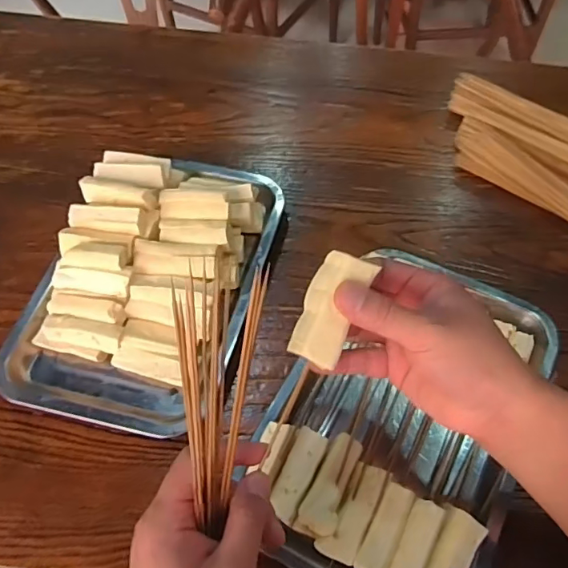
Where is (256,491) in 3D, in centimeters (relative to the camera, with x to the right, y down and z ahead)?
(-1.7, 13.0, 31.1)

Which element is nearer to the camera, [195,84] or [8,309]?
[8,309]

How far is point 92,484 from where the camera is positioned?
439 millimetres

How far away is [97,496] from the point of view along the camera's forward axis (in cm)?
43.4

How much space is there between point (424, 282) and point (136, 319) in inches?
11.30

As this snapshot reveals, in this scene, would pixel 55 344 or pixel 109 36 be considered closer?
pixel 55 344

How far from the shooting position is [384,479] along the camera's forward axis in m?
0.393

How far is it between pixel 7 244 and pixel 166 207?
0.623 ft

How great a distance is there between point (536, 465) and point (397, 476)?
0.509 ft

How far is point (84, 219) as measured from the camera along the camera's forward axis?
52.7cm

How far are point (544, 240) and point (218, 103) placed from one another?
17.76 inches

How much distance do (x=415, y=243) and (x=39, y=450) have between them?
42.0 centimetres

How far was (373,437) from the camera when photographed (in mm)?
436

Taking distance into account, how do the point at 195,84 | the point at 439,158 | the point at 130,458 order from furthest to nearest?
the point at 195,84 → the point at 439,158 → the point at 130,458

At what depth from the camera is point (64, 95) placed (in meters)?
0.718

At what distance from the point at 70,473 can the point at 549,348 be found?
446mm

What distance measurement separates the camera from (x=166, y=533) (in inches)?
11.09

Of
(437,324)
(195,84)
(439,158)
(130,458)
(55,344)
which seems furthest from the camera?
(195,84)

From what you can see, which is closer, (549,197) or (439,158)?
(549,197)

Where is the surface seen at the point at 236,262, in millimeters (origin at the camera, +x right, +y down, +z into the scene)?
(-48, -22, 538)

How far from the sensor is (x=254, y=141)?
0.654 metres

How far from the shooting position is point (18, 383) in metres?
0.482

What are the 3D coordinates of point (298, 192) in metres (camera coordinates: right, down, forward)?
(0.019, -0.108, 0.612)
